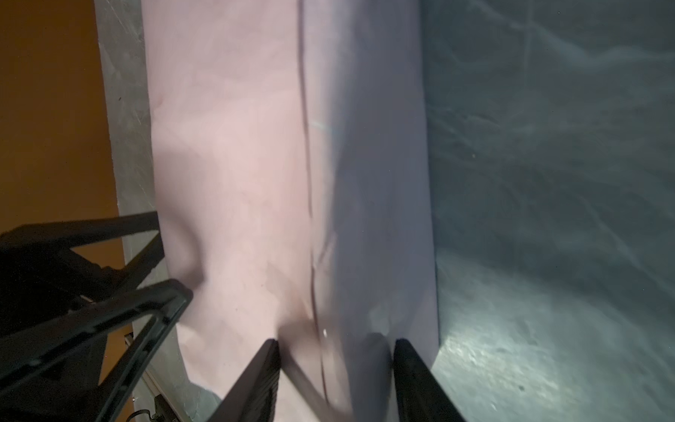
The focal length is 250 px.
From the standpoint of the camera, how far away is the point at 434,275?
0.133m

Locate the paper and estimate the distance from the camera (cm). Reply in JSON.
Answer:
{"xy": [238, 146], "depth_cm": 8.3}

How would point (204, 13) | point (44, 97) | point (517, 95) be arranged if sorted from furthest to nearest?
point (44, 97) → point (517, 95) → point (204, 13)

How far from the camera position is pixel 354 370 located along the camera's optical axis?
0.079m

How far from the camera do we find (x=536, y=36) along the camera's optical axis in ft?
0.322

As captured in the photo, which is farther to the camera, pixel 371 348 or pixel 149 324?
pixel 149 324

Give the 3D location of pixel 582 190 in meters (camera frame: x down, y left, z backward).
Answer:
(-0.007, -0.093, -0.096)

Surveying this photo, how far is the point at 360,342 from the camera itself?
0.081 m

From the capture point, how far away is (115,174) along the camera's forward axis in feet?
1.607

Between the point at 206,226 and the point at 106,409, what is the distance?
88mm

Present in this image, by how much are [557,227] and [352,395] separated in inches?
3.89

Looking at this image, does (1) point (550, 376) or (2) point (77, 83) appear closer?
(1) point (550, 376)

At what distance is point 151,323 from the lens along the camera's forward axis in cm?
11.3

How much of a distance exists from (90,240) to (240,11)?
0.145m

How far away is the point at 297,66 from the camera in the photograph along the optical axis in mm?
62

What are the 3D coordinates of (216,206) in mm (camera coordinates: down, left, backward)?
(-2, 48, -101)

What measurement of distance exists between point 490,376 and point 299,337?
10.2cm

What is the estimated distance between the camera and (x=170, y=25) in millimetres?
98
